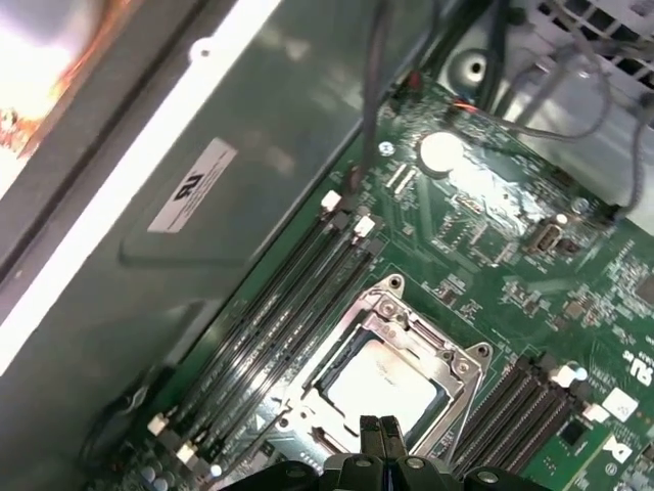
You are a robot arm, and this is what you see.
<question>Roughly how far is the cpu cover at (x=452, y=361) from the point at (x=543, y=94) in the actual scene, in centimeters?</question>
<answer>Around 15.2 cm.</answer>
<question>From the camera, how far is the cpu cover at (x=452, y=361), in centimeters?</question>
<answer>The camera is 20.0 cm from the cpu cover at (x=452, y=361).</answer>
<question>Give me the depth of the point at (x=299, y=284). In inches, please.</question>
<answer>8.3 in or so.</answer>
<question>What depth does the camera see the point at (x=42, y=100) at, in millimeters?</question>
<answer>246 mm or so.</answer>
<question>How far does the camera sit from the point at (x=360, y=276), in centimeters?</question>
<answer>Its depth is about 20.9 cm.</answer>
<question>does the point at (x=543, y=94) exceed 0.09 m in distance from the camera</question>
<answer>yes</answer>
